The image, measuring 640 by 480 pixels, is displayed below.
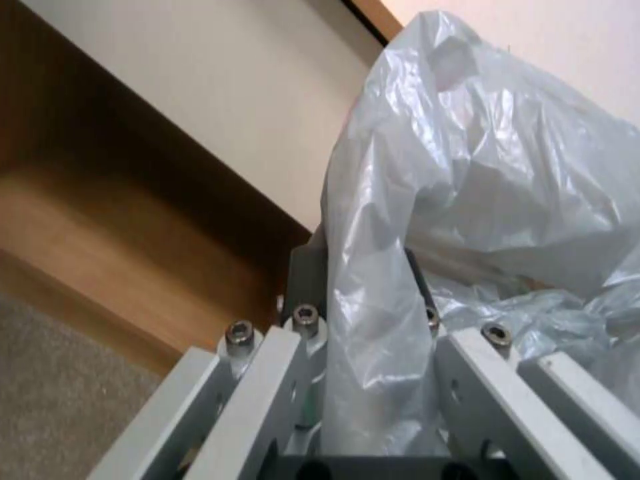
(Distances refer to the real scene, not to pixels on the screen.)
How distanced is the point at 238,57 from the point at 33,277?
1.045ft

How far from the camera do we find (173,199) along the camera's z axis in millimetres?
549

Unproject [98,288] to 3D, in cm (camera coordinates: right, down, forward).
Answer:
(-26.6, 4.7, 38.6)

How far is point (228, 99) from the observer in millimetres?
274

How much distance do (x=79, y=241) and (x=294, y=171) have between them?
0.990 ft

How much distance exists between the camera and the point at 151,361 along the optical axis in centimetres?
41.6

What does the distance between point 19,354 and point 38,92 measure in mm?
233

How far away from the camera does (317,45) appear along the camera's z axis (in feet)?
0.841

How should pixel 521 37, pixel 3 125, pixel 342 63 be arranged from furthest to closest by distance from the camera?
1. pixel 521 37
2. pixel 3 125
3. pixel 342 63

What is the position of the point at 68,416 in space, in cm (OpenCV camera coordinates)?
(-28.1, 15.2, 35.7)

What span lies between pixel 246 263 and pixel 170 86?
1.093 feet

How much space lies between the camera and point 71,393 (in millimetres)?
370

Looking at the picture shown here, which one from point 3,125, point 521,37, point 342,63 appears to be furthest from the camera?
point 521,37

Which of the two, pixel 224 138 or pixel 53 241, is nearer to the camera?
pixel 224 138

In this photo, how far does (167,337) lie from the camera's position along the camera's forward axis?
40.7 cm

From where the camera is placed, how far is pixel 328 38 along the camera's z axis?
25.4 cm

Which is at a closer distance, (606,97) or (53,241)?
(53,241)

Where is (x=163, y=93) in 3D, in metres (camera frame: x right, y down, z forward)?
(-0.132, -0.092, 0.272)

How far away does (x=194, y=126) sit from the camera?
28.4cm

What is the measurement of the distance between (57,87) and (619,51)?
34.61 inches

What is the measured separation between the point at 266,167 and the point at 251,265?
0.998ft

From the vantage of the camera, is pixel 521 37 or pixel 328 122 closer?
pixel 328 122

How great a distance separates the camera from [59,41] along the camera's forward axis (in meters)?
0.381
